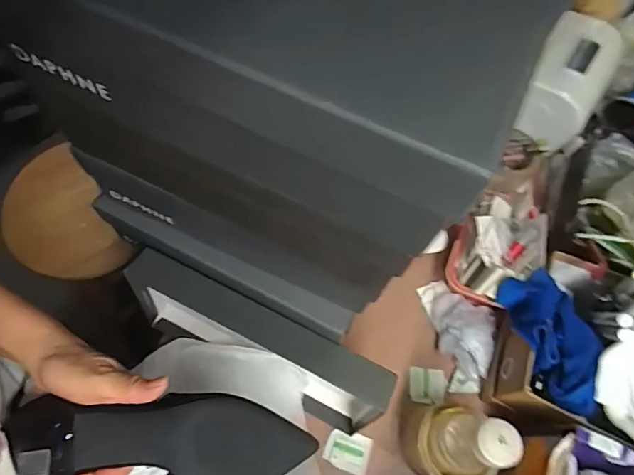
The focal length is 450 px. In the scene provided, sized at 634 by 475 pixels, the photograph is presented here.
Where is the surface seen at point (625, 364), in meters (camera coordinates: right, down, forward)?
(0.324, 0.134, 0.495)

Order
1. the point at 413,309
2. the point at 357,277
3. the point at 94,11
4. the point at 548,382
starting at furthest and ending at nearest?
the point at 413,309 → the point at 548,382 → the point at 357,277 → the point at 94,11

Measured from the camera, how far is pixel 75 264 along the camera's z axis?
719mm

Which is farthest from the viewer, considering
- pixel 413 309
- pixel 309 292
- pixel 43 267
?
pixel 43 267

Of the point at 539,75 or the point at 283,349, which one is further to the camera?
the point at 539,75

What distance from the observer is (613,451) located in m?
0.440

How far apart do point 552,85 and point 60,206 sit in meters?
0.808

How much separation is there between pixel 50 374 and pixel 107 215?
19.9 centimetres

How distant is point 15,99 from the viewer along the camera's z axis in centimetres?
119.9

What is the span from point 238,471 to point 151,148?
0.258m

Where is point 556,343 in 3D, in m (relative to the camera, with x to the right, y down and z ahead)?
(0.266, 0.118, 0.516)

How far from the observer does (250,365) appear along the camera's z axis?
0.552 meters

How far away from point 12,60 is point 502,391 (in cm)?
128.8

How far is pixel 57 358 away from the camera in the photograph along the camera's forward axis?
13.30 inches

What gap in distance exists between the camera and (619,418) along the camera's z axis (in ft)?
1.608

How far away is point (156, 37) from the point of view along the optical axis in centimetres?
19.4

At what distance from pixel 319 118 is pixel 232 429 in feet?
0.887

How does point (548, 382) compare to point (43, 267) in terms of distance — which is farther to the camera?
point (43, 267)

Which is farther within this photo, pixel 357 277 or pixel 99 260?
pixel 99 260

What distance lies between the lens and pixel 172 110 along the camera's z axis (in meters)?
0.243

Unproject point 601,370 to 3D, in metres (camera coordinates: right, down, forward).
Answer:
(0.306, 0.143, 0.504)

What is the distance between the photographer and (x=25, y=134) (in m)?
1.285

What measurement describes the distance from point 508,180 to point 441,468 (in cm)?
43.6
